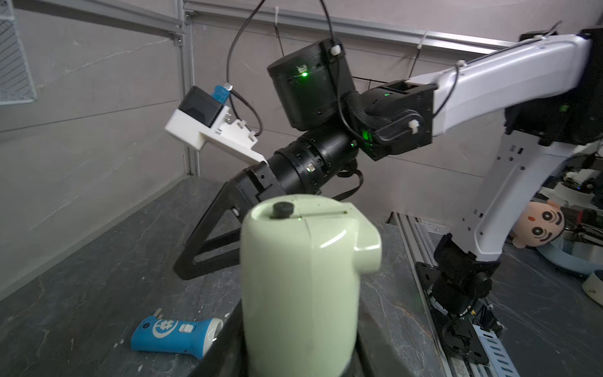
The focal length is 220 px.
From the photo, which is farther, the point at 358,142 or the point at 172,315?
the point at 172,315

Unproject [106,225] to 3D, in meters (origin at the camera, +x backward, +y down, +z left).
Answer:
(-0.517, 0.080, 0.459)

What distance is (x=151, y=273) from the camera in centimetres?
42.9

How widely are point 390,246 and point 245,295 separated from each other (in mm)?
614

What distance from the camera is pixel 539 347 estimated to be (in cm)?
42.0

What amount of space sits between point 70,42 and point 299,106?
495 mm

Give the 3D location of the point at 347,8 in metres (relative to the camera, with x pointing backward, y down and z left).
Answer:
(-0.553, -0.435, -0.119)

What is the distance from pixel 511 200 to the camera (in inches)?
12.52

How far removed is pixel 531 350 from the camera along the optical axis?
0.41 m

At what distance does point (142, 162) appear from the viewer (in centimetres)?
59.2

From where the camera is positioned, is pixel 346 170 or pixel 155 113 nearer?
pixel 346 170

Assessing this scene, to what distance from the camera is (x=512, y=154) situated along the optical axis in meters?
0.31

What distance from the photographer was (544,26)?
19.78 inches

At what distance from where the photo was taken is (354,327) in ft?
0.22

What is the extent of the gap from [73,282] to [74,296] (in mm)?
32

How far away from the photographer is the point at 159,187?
2.216 ft

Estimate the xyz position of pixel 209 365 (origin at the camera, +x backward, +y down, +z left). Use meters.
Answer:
(-0.065, 0.047, 0.026)

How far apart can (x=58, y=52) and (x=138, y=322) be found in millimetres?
454

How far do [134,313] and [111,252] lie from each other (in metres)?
0.16

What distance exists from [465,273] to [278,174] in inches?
15.07

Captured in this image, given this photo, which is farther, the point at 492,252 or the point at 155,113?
the point at 155,113

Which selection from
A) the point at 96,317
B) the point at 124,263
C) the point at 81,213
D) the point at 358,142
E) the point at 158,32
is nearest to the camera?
the point at 358,142

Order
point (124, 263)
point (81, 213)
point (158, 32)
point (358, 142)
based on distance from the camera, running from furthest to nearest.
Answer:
point (158, 32) > point (81, 213) > point (124, 263) > point (358, 142)
